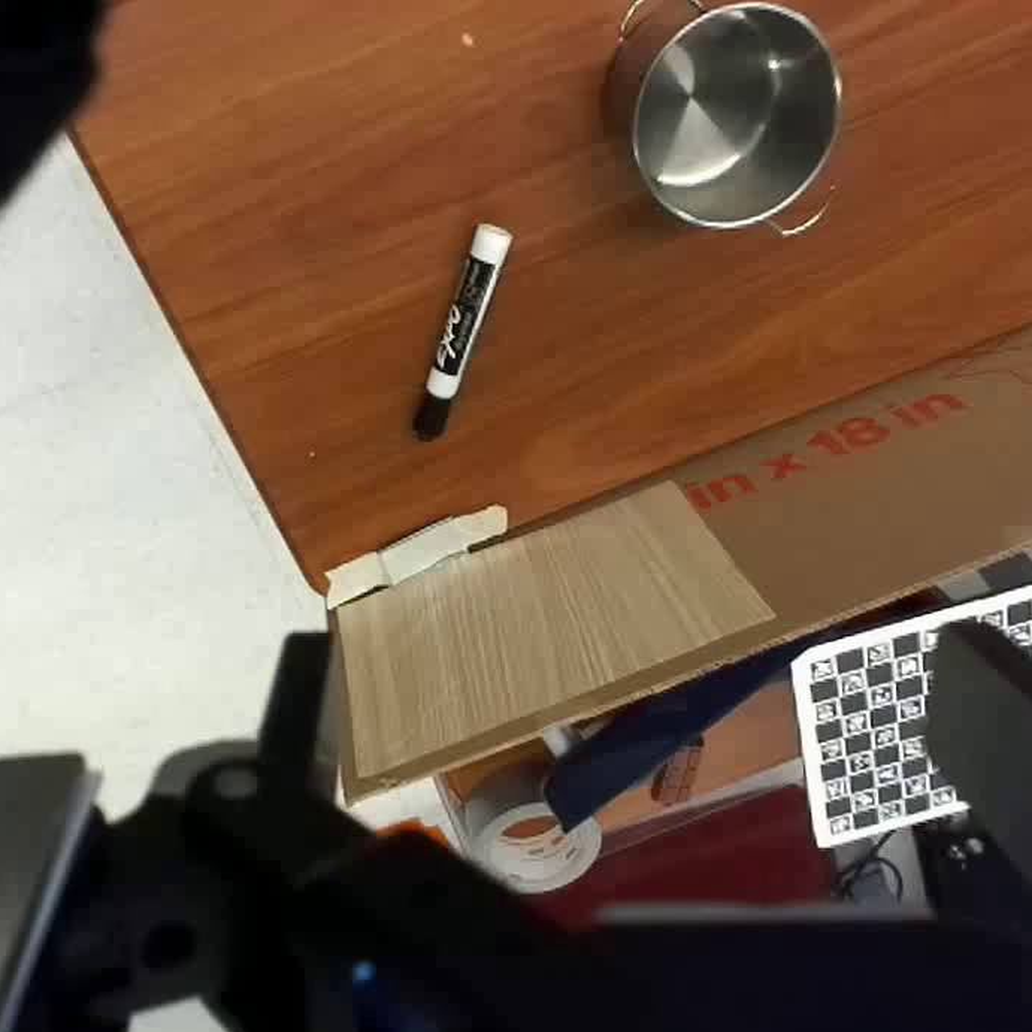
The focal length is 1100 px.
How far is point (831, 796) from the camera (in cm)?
73.7
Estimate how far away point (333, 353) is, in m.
0.591
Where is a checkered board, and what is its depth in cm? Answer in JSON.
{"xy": [866, 734], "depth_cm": 71.5}
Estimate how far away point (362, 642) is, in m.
0.613
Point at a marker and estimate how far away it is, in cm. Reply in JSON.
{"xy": [463, 330], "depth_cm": 58.1}
